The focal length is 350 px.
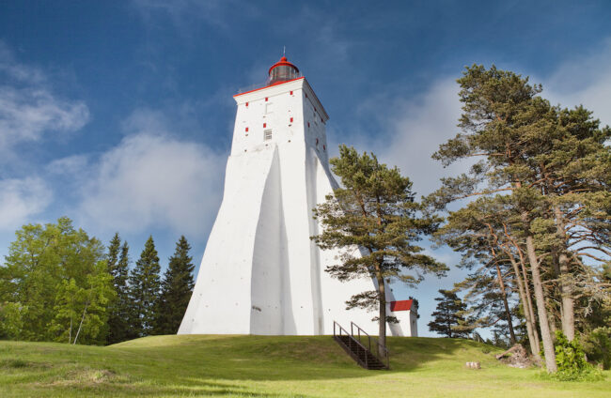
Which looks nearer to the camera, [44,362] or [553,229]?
[44,362]

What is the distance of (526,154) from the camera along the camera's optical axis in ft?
59.4

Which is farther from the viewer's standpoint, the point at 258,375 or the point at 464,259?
the point at 464,259

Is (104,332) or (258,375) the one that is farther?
(104,332)

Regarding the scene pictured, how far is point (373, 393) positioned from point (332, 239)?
10304 millimetres

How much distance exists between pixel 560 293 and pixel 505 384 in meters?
7.89

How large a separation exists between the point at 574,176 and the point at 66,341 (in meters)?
34.8

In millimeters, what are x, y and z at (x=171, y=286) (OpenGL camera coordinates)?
(-15126, -9925, -39688)

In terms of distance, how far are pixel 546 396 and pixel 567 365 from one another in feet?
14.5

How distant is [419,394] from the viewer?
8.10 metres

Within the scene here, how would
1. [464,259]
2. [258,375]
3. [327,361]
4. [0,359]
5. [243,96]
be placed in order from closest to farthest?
[0,359] → [258,375] → [327,361] → [464,259] → [243,96]

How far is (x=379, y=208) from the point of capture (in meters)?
18.3

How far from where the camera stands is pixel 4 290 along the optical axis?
25000mm

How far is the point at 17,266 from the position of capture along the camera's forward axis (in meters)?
26.0

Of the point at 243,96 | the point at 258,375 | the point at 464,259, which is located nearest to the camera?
the point at 258,375

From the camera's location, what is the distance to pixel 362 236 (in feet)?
56.4

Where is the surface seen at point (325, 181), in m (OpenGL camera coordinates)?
(1.81, 1.56, -31.56)

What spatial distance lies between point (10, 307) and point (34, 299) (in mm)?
2422

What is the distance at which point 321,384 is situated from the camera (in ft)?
30.2

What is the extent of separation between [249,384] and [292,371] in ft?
15.1

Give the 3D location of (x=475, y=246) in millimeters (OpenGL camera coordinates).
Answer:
(9361, -2619, -19391)

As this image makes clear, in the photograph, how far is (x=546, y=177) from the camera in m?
17.2

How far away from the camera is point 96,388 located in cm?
593
